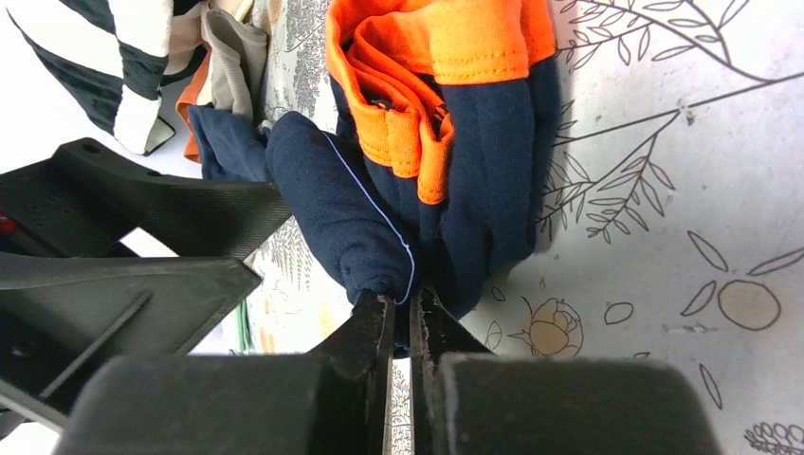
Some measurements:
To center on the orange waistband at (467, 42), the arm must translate right.
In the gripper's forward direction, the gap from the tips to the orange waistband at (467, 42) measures 0.3 in.
